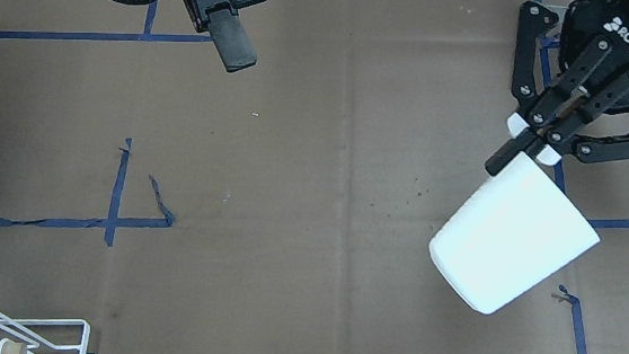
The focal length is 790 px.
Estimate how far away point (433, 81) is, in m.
0.95
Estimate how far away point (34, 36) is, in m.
0.95
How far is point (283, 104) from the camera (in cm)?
92.5
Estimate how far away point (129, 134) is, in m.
0.90
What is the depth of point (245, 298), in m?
0.81
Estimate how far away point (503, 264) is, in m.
0.46
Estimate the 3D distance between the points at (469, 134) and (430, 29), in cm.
15.6
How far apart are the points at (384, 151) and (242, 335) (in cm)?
25.1
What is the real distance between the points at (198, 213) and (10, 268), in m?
0.20
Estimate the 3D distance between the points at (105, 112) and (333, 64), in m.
0.27
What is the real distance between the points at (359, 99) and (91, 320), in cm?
37.2
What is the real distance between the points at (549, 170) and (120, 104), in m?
0.50
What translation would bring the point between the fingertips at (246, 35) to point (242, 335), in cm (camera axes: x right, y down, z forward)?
-6.4, 27.5, 29.2
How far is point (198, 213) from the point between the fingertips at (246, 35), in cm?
41.0
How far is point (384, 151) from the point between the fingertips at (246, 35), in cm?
41.9
